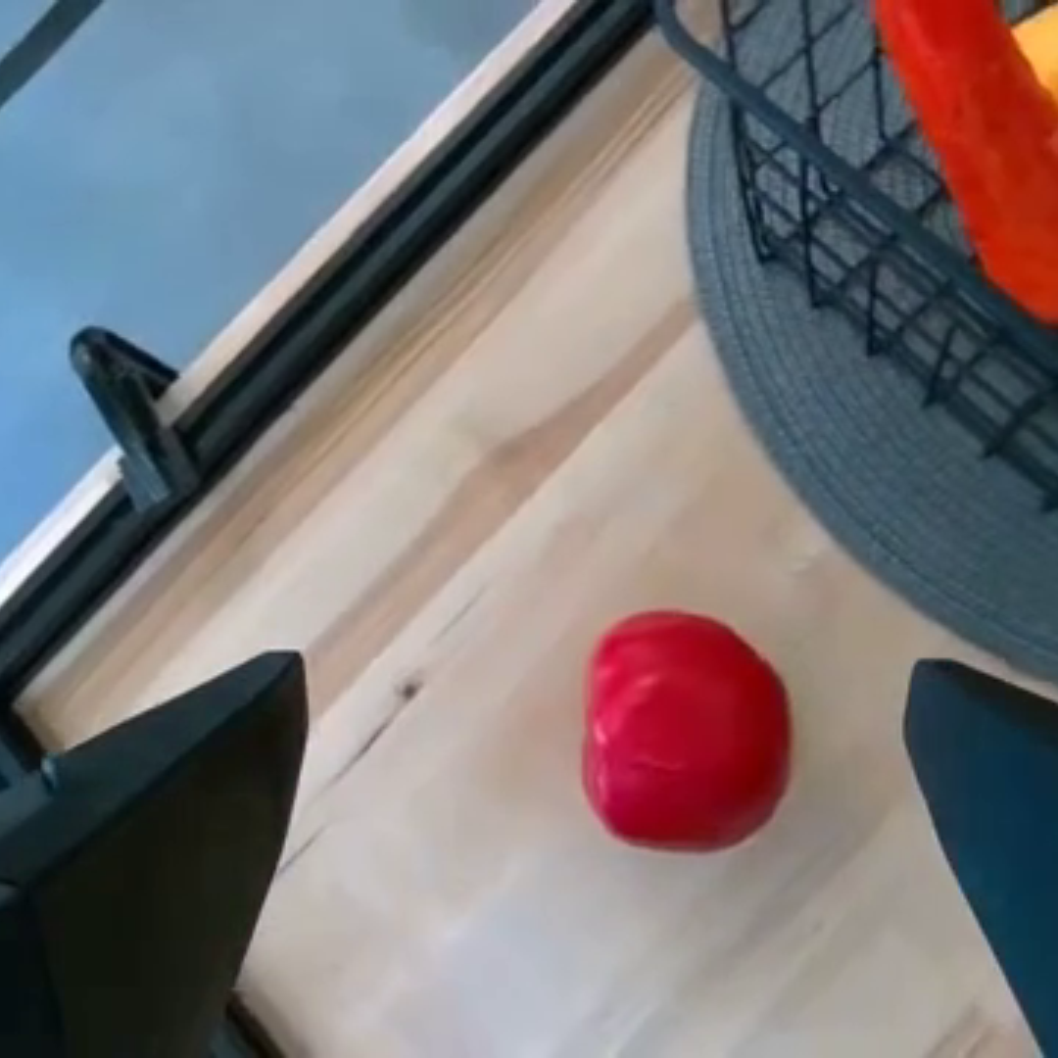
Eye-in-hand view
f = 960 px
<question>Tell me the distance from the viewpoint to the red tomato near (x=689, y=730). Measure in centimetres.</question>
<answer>26.0cm</answer>
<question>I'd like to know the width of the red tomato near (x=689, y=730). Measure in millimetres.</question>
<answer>58mm</answer>
